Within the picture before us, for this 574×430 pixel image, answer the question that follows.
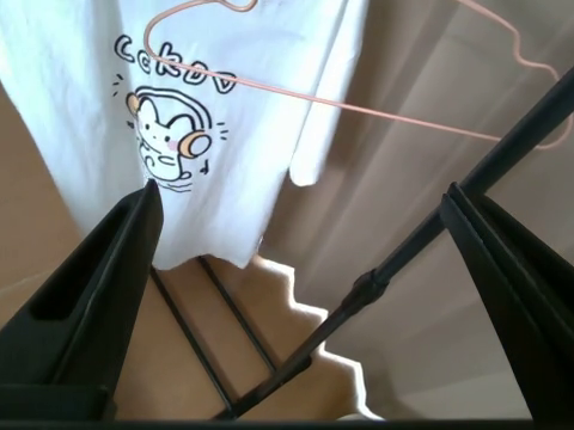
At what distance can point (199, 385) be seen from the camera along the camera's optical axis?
114.4 centimetres

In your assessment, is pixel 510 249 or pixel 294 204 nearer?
pixel 510 249

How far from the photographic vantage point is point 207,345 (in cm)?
120.8

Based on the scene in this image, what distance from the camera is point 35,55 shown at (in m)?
0.48

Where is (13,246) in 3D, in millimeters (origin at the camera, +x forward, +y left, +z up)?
(1217, 877, -102)

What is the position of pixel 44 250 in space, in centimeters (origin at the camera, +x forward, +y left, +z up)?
(124.0, 78.8, -11.5)

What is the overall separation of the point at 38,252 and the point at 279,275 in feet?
2.62

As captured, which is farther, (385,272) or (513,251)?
(385,272)

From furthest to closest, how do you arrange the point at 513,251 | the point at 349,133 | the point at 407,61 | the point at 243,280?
the point at 243,280, the point at 349,133, the point at 407,61, the point at 513,251

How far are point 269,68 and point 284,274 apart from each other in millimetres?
883

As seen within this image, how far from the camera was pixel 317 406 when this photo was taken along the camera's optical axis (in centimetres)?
118.8

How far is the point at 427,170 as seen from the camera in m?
0.74

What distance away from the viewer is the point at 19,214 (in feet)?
4.20

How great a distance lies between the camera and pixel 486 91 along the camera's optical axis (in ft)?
1.91

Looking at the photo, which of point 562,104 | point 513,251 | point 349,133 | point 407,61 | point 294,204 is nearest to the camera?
point 513,251

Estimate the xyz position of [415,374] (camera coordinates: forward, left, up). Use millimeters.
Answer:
(1026, -337, -419)

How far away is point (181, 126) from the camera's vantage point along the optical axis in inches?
23.82

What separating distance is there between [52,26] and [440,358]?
38.11 inches

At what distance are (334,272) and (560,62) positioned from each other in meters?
0.78

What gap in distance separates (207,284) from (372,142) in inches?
31.48

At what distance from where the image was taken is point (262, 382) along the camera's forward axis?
45.79 inches

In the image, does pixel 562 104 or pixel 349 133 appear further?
pixel 349 133

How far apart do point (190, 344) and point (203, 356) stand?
0.183 feet
